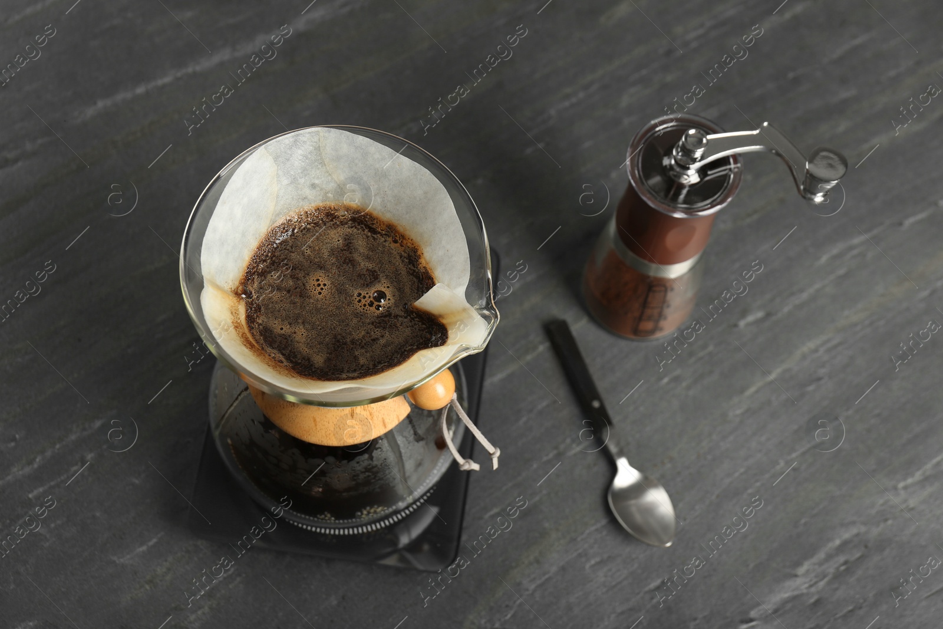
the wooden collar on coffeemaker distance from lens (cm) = 50.8
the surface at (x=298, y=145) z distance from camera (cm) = 48.4
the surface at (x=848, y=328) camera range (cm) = 66.9
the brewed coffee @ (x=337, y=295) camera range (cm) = 49.2
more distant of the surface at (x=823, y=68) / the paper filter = surface at (x=823, y=68)
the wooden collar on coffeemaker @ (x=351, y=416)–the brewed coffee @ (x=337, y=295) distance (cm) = 5.8
